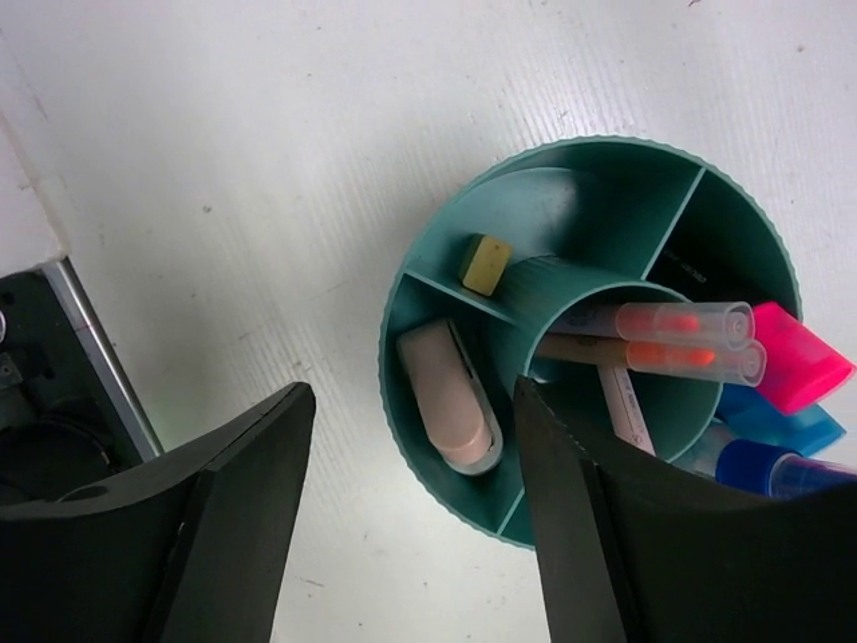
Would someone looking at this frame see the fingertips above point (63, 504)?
Yes.

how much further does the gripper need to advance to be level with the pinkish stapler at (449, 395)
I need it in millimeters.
23 millimeters.

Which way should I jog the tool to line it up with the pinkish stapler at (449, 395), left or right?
Should be right.

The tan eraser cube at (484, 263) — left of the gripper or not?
No.

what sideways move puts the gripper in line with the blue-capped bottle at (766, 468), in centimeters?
10.6 centimeters to the right, roughly.

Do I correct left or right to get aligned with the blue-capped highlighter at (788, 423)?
I'm going with right.

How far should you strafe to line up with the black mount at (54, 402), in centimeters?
18.6 centimeters to the left or so.

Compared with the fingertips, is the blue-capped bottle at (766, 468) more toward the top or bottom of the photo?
The blue-capped bottle at (766, 468) is nearer the bottom of the photo than the fingertips.

